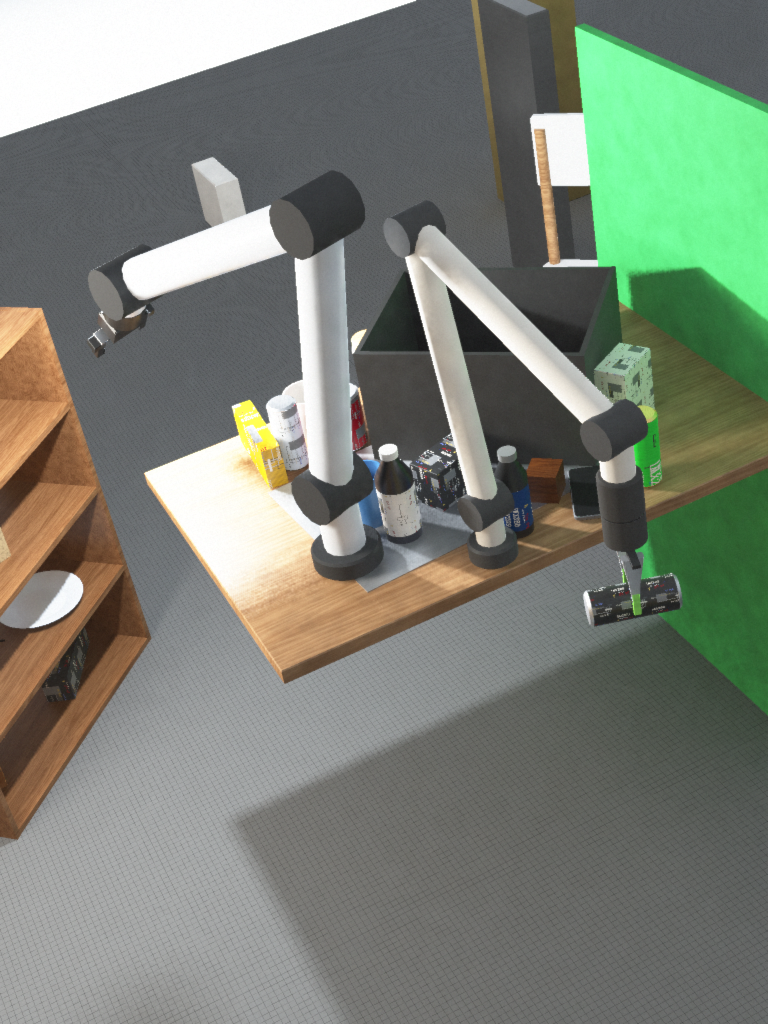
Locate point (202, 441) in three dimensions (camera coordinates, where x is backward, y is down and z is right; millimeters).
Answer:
(-4468, -199, -512)

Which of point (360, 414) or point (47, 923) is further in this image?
point (47, 923)

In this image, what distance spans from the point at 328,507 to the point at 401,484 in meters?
0.15

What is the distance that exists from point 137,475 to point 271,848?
4.925ft

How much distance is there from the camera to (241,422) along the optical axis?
2.86 m

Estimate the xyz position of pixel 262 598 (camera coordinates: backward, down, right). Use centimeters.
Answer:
(-256.0, 14.0, -19.7)

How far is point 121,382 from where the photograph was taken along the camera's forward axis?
481.8 cm

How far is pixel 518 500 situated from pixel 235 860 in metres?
1.09

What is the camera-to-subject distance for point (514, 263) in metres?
4.97

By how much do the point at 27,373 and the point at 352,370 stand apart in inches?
56.84

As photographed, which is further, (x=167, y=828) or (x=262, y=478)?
(x=167, y=828)

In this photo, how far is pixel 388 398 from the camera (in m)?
2.73

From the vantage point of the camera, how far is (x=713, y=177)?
265.1 centimetres

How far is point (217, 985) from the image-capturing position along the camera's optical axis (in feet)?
9.61

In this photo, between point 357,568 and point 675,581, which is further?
point 357,568

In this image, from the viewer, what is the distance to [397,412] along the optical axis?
108.18 inches

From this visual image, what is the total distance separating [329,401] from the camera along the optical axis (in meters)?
2.35
